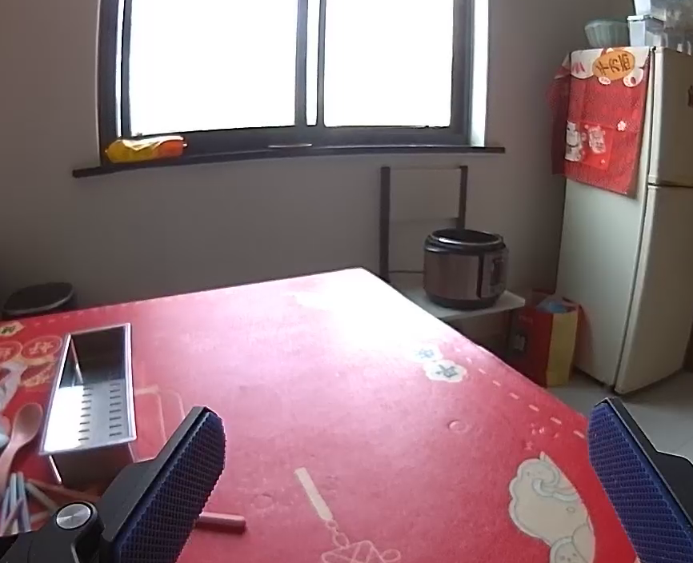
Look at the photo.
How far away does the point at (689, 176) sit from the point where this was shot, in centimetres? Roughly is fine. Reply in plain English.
The point at (689, 176) sits 151 cm from the camera.
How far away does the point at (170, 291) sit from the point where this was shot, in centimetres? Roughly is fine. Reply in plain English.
The point at (170, 291) sits 155 cm from the camera.
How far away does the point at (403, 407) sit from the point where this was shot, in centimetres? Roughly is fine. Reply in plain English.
The point at (403, 407) sits 51 cm from the camera.
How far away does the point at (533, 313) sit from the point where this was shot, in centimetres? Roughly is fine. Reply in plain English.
The point at (533, 313) sits 187 cm from the camera.
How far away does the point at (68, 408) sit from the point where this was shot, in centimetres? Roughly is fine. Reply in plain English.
The point at (68, 408) sits 49 cm from the camera.
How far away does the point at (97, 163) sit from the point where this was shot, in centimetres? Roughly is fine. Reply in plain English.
The point at (97, 163) sits 136 cm from the camera.
